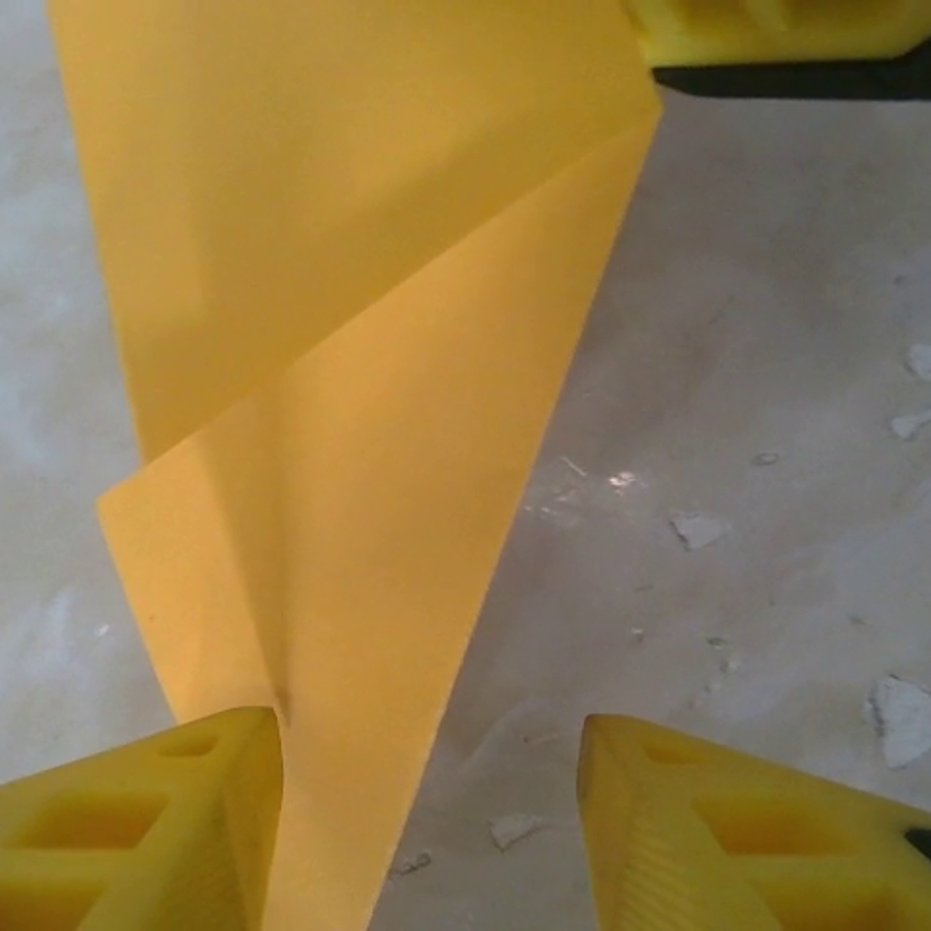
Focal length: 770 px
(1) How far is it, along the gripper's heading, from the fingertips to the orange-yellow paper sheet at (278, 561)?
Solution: That'd be 2.3 centimeters.
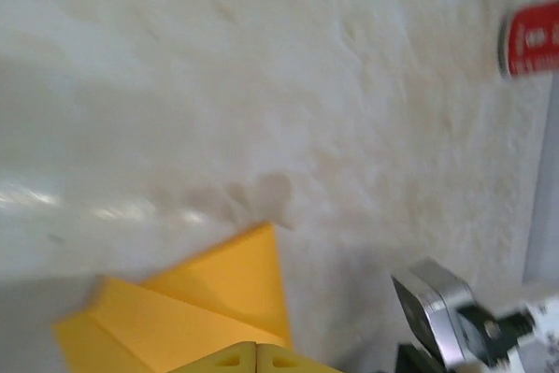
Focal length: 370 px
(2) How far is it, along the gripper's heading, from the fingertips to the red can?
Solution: That'd be 32.2 centimeters.
